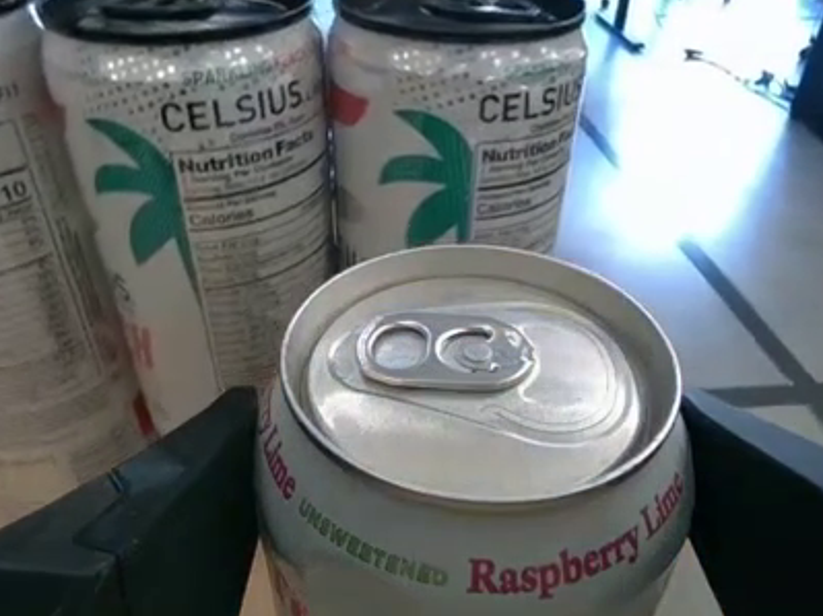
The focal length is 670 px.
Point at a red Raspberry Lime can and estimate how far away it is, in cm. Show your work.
Pixel: (477, 386)
Edge pixels: (258, 465), (689, 465)
Apparent size = 689 − 258 = 431 px
True size ≈ 5.7 cm
Distance = focal length × true size / apparent size = 670 × 5.7 / 431 = 8.9 cm
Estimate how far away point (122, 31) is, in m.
0.121
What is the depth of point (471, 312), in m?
0.103
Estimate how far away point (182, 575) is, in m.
0.072
